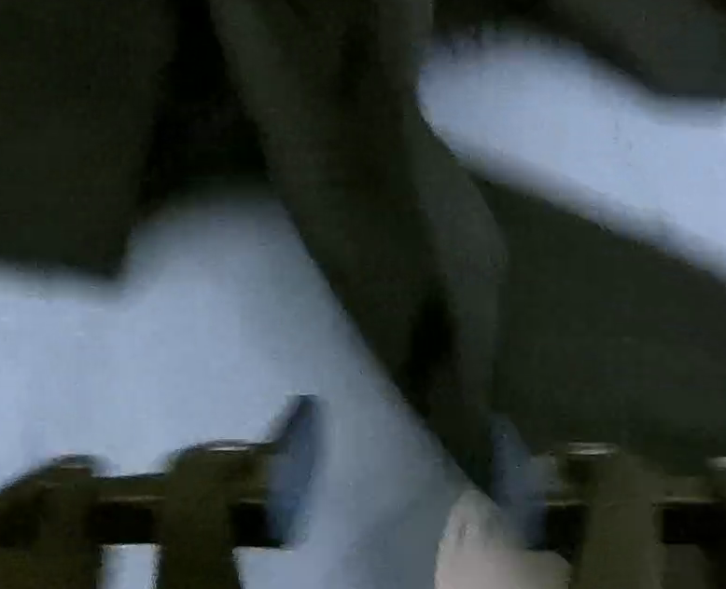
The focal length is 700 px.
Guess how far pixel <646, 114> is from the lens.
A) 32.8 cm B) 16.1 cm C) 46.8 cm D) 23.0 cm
A)
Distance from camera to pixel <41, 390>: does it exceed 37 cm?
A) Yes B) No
B)
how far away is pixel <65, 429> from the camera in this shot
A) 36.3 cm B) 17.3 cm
B)
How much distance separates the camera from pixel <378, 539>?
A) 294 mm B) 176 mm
B)
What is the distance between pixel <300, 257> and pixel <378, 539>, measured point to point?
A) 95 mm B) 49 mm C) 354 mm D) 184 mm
A)
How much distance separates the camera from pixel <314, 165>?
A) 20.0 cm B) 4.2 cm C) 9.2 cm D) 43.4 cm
A)
